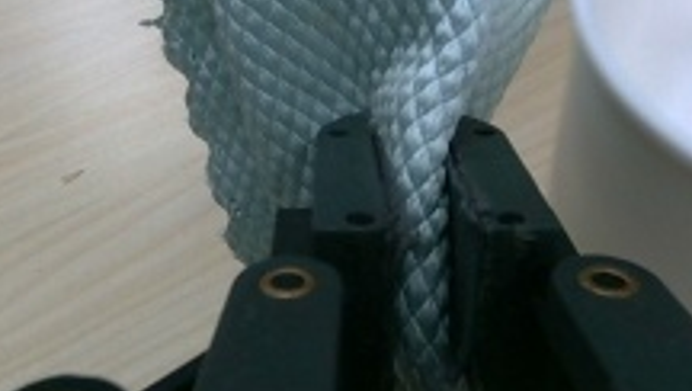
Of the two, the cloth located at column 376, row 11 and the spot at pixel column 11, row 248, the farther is the spot at pixel column 11, row 248.
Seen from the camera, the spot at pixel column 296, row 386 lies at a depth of 5.8 cm.
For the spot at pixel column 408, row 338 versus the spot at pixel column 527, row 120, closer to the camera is the spot at pixel column 408, row 338.
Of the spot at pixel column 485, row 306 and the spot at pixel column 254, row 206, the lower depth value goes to the spot at pixel column 485, row 306.
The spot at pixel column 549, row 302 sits 7.1 cm from the camera.
